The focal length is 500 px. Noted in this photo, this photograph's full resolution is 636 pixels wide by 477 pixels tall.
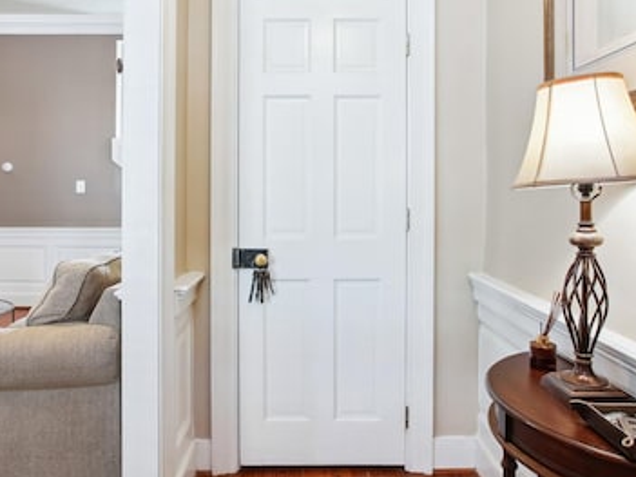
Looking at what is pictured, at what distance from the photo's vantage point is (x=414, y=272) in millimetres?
2131

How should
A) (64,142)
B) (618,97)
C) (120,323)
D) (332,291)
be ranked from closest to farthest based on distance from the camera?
(618,97), (120,323), (332,291), (64,142)

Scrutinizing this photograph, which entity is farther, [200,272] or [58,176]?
[58,176]

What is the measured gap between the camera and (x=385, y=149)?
6.84 feet

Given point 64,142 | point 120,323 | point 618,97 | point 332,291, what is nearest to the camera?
point 618,97

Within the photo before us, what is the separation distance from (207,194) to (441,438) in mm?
1423

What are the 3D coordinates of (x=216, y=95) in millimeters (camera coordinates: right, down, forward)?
(-421, -596, 2007)

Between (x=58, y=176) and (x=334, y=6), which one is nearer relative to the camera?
(x=334, y=6)

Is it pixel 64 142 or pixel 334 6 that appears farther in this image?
pixel 64 142

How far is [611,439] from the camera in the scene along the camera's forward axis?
0.91 metres

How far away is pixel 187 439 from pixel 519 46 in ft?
6.44

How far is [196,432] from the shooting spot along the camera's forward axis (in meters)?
2.16

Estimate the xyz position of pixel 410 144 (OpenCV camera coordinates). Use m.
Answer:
(0.39, -0.40, 2.08)

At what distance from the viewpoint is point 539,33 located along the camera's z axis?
1615mm

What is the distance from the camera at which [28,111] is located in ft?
15.3

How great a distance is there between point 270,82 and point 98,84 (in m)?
3.33

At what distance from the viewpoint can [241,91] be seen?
6.66 feet

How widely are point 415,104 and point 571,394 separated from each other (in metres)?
1.32

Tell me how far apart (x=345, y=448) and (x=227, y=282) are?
2.84 feet

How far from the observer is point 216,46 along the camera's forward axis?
199 centimetres

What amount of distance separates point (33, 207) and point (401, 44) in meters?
4.16

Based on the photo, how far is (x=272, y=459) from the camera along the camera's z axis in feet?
7.17

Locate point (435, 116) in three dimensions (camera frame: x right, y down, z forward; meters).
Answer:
(0.49, -0.52, 2.07)
